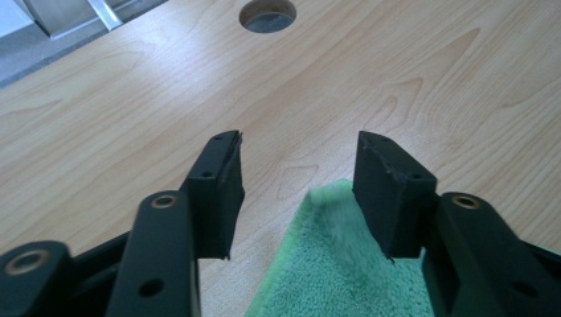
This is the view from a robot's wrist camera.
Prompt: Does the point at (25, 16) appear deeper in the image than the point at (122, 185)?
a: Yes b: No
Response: a

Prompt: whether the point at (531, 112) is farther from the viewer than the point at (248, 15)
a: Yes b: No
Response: b

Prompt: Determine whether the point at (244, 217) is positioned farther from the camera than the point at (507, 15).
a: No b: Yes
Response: a

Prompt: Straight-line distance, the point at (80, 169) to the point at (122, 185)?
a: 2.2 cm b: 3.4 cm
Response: b

